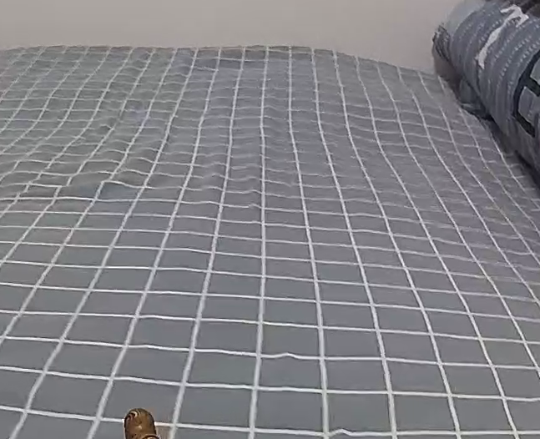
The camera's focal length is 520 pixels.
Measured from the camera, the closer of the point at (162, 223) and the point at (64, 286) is the point at (64, 286).
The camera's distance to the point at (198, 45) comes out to 112.8 centimetres.
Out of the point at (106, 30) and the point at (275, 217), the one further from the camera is the point at (106, 30).
